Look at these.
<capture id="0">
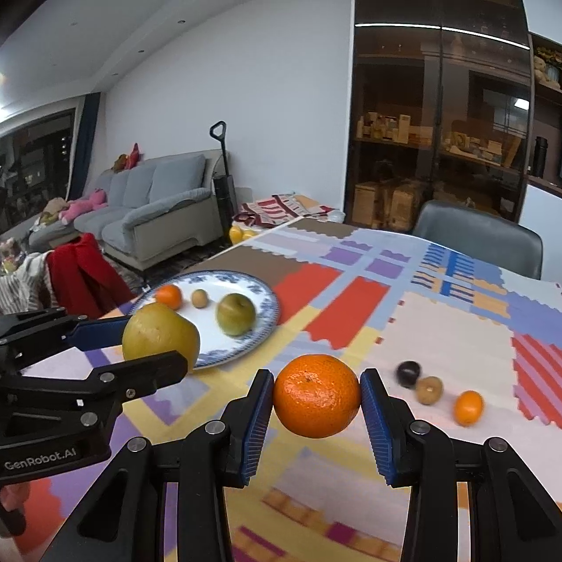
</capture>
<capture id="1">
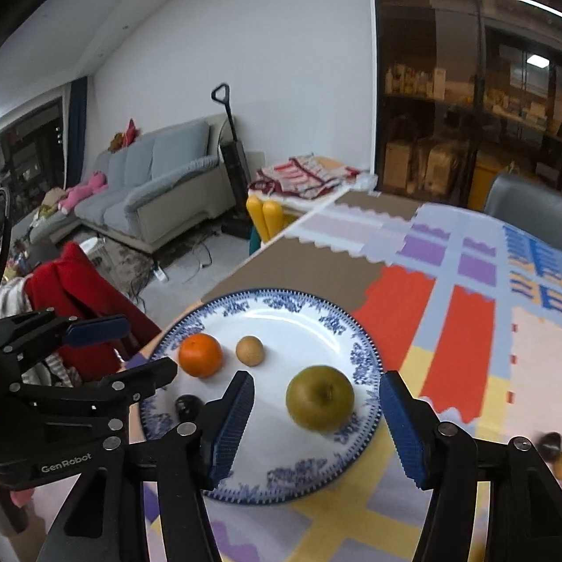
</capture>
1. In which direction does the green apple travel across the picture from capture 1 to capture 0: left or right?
Left
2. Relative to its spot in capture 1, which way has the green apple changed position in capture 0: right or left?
Left
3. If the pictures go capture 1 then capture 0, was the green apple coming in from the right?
Yes
